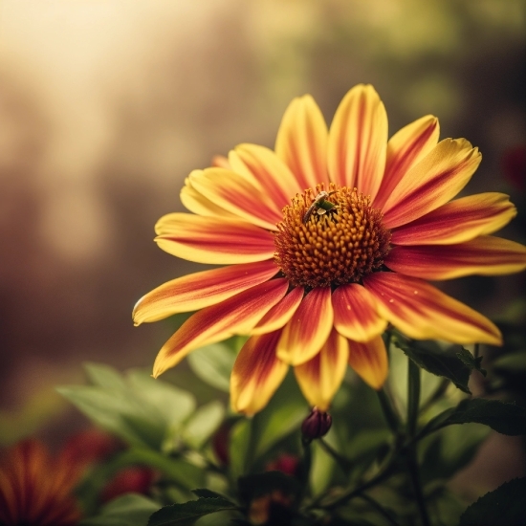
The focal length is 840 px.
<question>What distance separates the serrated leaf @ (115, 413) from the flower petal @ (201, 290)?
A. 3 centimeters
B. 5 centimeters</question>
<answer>B</answer>
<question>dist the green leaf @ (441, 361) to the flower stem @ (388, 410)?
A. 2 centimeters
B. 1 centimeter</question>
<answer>A</answer>
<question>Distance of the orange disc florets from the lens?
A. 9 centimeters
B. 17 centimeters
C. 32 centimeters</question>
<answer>B</answer>
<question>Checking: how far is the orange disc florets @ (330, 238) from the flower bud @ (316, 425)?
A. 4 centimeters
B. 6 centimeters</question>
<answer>A</answer>
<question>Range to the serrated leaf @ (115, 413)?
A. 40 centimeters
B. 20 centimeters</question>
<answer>B</answer>
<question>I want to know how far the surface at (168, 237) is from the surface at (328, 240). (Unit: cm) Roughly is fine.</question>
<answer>3 centimeters</answer>
